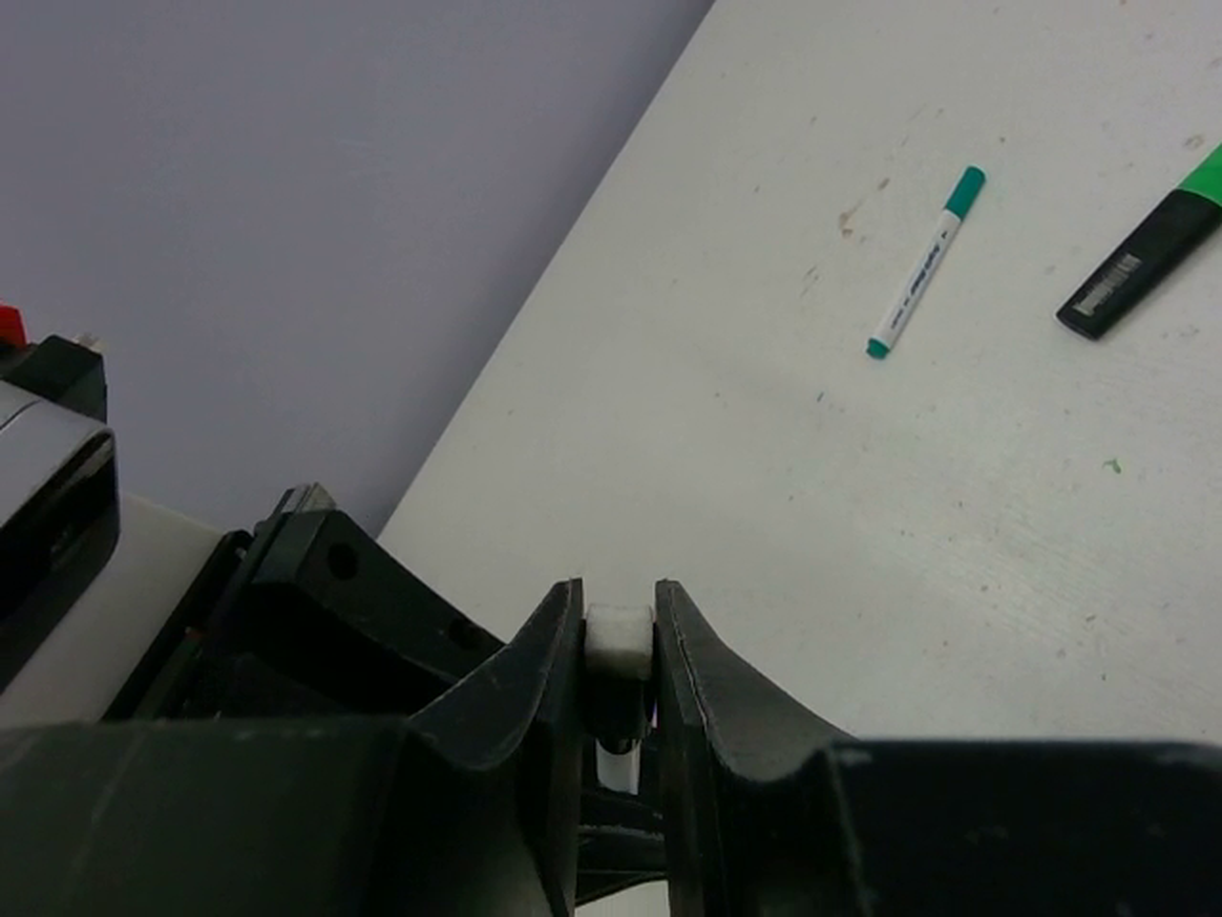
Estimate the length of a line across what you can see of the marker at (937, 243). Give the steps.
Actual size: about 12.2 cm
Edge pixels: (874, 355), (979, 169)
Size in pixels = sqrt((979 - 874)^2 + (355 - 169)^2) = 214 px
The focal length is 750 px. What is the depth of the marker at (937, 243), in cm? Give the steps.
Depth = focal length * actual size / size in pixels = 750 * 12.2 / 214 = 42.8 cm
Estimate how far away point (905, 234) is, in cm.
45.0
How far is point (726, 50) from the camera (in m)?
0.655
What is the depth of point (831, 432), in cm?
43.2
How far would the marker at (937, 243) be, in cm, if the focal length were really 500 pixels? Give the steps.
Depth = focal length * actual size / size in pixels = 500 * 12.2 / 214 = 28.5 cm
